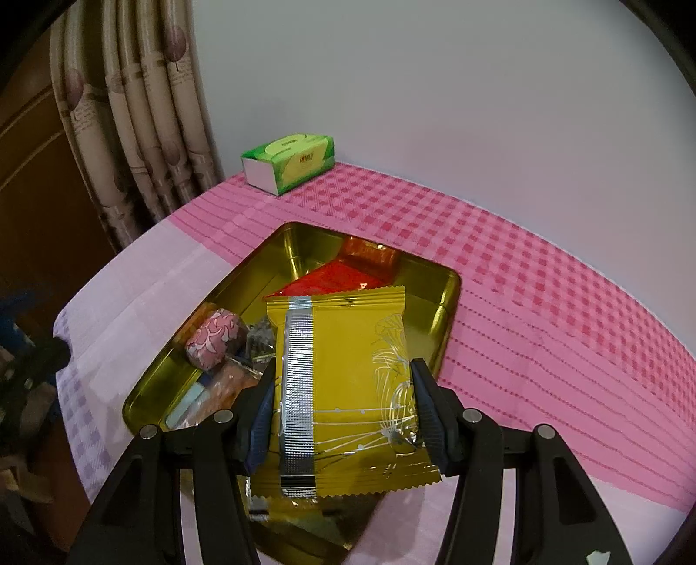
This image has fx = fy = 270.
Checking: how far is the gold tin seen at (279, 244) from point (435, 467)? A rough figure will do. Answer: ~224 mm
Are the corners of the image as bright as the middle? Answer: No, the corners are darkened by the lens.
Depth of point (414, 341) minus depth of point (393, 308)? A rough figure will do. Answer: Just about 90 mm.
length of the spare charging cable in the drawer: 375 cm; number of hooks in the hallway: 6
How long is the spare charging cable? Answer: 375 cm
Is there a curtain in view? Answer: Yes, on the left
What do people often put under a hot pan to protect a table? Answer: A trivet
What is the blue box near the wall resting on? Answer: The box is green, and it's on the tablecloth
